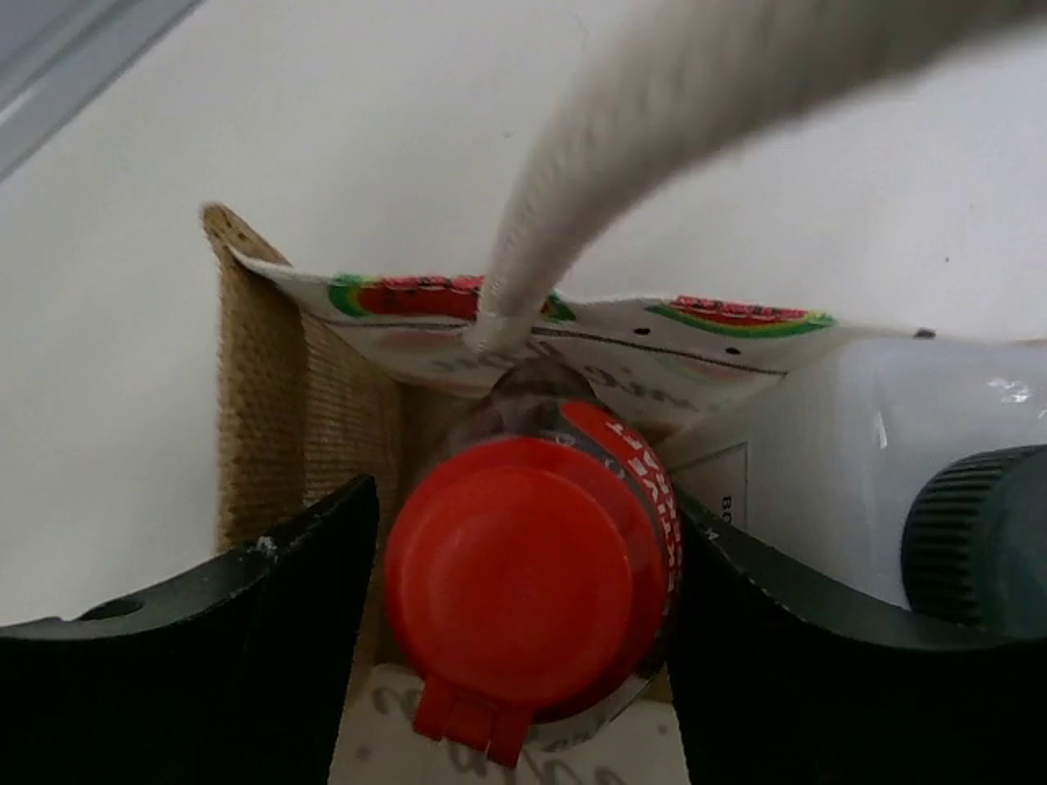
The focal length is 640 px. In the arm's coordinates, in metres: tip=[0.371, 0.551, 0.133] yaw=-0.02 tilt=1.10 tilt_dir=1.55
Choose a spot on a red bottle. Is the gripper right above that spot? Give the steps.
Red bottle: at (524, 589)
Going straight down, the gripper lands at: (507, 484)
Error right in the picture ≈ 0.002 m
Error up in the picture ≈ -0.019 m
Picture right, in the arm's axes = (cos(yaw), sin(yaw)) = (cos(-0.02), sin(-0.02)) = (1.000, -0.020)
Picture up, in the arm's axes = (-sin(yaw), cos(yaw)) = (0.020, 1.000)
Move = error right × picture right + error up × picture up = 0.002 × (1.000, -0.020) + (-0.019) × (0.020, 1.000) = (0.002, -0.019) m
Goal = tip + move = (0.371, 0.551) + (0.002, -0.019) = (0.373, 0.532) m
Distance to move = √(0.002² + (-0.019)²) = 0.019 m
Lined up (within 0.02 m)? 0.019 < 0.02, so yes
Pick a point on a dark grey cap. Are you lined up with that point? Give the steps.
Dark grey cap: at (982, 540)
Going straight down, the gripper lands at: (507, 484)
Error right in the picture ≈ 0.061 m
Error up in the picture ≈ -0.013 m
Picture right, in the arm's axes = (cos(yaw), sin(yaw)) = (cos(-0.02), sin(-0.02)) = (1.000, -0.020)
Picture up, in the arm's axes = (-sin(yaw), cos(yaw)) = (0.020, 1.000)
Move = error right × picture right + error up × picture up = 0.061 × (1.000, -0.020) + (-0.013) × (0.020, 1.000) = (0.061, -0.014) m
Goal = tip + move = (0.371, 0.551) + (0.061, -0.014) = (0.432, 0.537) m
Distance to move = √(0.061² + (-0.014)²) = 0.063 m
Lined up (within 0.02 m)? 0.063 ≥ 0.02, so no
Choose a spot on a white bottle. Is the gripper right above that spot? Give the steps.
White bottle: at (851, 426)
Going straight down, the gripper lands at: (507, 484)
Error right in the picture ≈ 0.055 m
Error up in the picture ≈ 0.005 m
Picture right, in the arm's axes = (cos(yaw), sin(yaw)) = (cos(-0.02), sin(-0.02)) = (1.000, -0.020)
Picture up, in the arm's axes = (-sin(yaw), cos(yaw)) = (0.020, 1.000)
Move = error right × picture right + error up × picture up = 0.055 × (1.000, -0.020) + 0.005 × (0.020, 1.000) = (0.055, 0.004) m
Goal = tip + move = (0.371, 0.551) + (0.055, 0.004) = (0.426, 0.555) m
Distance to move = √(0.055² + 0.004²) = 0.055 m
Lined up (within 0.02 m)? 0.055 ≥ 0.02, so no
